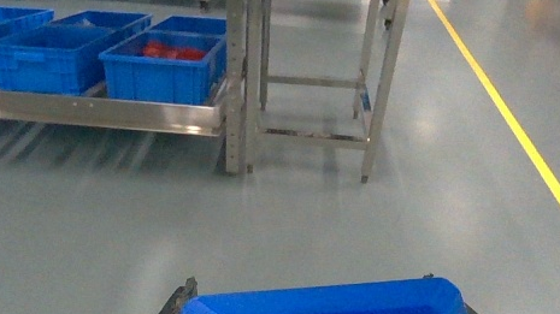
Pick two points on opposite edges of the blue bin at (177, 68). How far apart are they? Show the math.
Real span ≈ 39.5 cm
Endpoints: (103, 62), (218, 72)
Span in pixels = √((218 - 103)² + (72 - 62)²) = 115 px
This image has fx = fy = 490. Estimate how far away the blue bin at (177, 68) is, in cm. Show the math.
Distance = focal length × real span / span in pixels = 490 × 39.5 / 115 = 168.3 cm
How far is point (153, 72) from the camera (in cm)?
160.8
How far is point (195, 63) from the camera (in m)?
1.582
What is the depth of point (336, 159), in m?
2.119
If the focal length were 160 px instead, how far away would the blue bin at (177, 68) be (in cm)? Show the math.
Distance = focal length × real span / span in pixels = 160 × 39.5 / 115 = 55.0 cm
